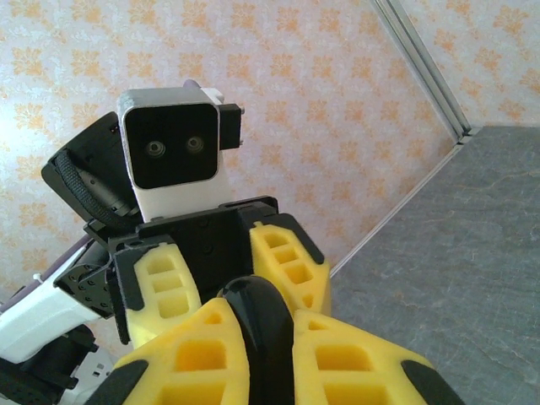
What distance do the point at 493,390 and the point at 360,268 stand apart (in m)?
0.329

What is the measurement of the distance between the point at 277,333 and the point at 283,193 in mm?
686

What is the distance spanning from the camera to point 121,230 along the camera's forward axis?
0.241 m

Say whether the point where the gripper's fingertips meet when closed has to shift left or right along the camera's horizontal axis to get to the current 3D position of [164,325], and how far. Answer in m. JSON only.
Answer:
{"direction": "left", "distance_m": 0.036}

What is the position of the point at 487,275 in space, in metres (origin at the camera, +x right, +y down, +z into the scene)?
(0.327, 0.116, 0.499)

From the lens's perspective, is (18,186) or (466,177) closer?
(18,186)

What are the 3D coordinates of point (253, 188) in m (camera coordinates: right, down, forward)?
(-0.045, -0.025, 0.745)

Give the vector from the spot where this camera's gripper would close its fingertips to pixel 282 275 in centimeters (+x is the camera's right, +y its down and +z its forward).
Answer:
(0.3, -0.4, 4.1)

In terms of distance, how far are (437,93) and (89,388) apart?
2.907ft

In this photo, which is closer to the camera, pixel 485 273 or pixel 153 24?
pixel 485 273

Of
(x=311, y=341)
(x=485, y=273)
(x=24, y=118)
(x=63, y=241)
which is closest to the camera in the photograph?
(x=311, y=341)

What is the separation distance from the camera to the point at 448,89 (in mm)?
778

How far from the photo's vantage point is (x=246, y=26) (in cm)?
66.0

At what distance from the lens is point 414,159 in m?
0.836

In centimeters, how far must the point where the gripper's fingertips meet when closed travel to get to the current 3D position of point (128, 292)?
6.0

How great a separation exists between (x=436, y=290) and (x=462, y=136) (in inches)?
18.54

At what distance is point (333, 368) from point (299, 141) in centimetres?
69.8

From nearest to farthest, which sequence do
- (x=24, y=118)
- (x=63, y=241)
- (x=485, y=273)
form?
(x=485, y=273)
(x=24, y=118)
(x=63, y=241)

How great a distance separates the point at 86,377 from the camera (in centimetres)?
43.1

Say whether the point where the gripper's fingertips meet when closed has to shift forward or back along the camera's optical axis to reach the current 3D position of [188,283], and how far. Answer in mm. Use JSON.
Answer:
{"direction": "forward", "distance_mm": 34}

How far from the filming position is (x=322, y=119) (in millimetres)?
749

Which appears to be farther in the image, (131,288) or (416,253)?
(416,253)

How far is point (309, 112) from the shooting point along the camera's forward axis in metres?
0.737

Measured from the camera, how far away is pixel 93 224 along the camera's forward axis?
0.777 feet

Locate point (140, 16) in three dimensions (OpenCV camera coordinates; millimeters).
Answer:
(-247, -341, 608)

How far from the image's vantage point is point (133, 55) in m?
0.621

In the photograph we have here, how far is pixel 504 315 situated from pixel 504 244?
124mm
